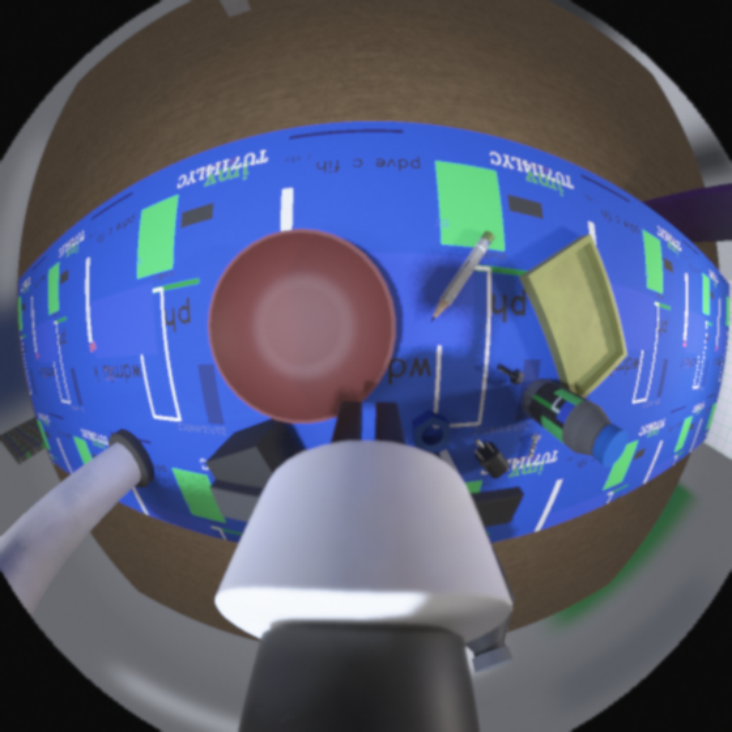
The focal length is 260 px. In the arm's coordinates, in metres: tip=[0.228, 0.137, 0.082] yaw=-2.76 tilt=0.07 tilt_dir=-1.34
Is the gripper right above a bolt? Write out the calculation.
Bolt: at (513, 375)
Spot straight below the gripper: (368, 394)
Offset right in the picture ≈ 0.133 m
Offset up in the picture ≈ 0.009 m
Picture right, in the arm's axes = (cos(yaw), sin(yaw)) = (cos(-2.76), sin(-2.76)) = (-0.928, -0.372)
Picture up, in the arm's axes = (-sin(yaw), cos(yaw)) = (0.372, -0.928)
Move = offset right · picture right + offset up · picture up = 0.133 · (-0.928, -0.372) + 0.009 · (0.372, -0.928) = (-0.120, -0.058) m
New position = tip + move = (0.228, 0.137) + (-0.120, -0.058) = (0.108, 0.079) m
Length of the move = √((-0.120)² + (-0.058)²) = 0.133 m
Lined up (within 0.02 m)? 0.133 ≥ 0.02, so no
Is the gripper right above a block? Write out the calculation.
Block: at (252, 454)
Spot straight below the gripper: (368, 394)
Offset right in the picture ≈ -0.087 m
Offset up in the picture ≈ -0.043 m
Picture right, in the arm's axes = (cos(yaw), sin(yaw)) = (cos(-2.76), sin(-2.76)) = (-0.928, -0.372)
Picture up, in the arm's axes = (-sin(yaw), cos(yaw)) = (0.372, -0.928)
Move = offset right · picture right + offset up · picture up = -0.087 · (-0.928, -0.372) + (-0.043) · (0.372, -0.928) = (0.065, 0.072) m
New position = tip + move = (0.228, 0.137) + (0.065, 0.072) = (0.293, 0.209) m
Length of the move = √(0.065² + 0.072²) = 0.097 m
Lined up (within 0.02 m)? 0.097 ≥ 0.02, so no
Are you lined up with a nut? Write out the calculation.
Nut: at (433, 439)
Spot straight below the gripper: (368, 394)
Offset right in the picture ≈ 0.061 m
Offset up in the picture ≈ -0.054 m
Picture right, in the arm's axes = (cos(yaw), sin(yaw)) = (cos(-2.76), sin(-2.76)) = (-0.928, -0.372)
Picture up, in the arm's axes = (-sin(yaw), cos(yaw)) = (0.372, -0.928)
Move = offset right · picture right + offset up · picture up = 0.061 · (-0.928, -0.372) + (-0.054) · (0.372, -0.928) = (-0.077, 0.027) m
New position = tip + move = (0.228, 0.137) + (-0.077, 0.027) = (0.151, 0.164) m
Length of the move = √((-0.077)² + 0.027²) = 0.082 m
Lined up (within 0.02 m)? 0.082 ≥ 0.02, so no
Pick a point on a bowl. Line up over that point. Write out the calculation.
Bowl: at (301, 326)
Spot straight below the gripper: (368, 394)
Offset right in the picture ≈ -0.057 m
Offset up in the picture ≈ 0.048 m
Picture right, in the arm's axes = (cos(yaw), sin(yaw)) = (cos(-2.76), sin(-2.76)) = (-0.928, -0.372)
Picture up, in the arm's axes = (-sin(yaw), cos(yaw)) = (0.372, -0.928)
Move = offset right · picture right + offset up · picture up = -0.057 · (-0.928, -0.372) + 0.048 · (0.372, -0.928) = (0.071, -0.023) m
New position = tip + move = (0.228, 0.137) + (0.071, -0.023) = (0.299, 0.114) m
Length of the move = √(0.071² + (-0.023)²) = 0.075 m
Lined up already (within 0.02 m)? 0.075 ≥ 0.02, so no
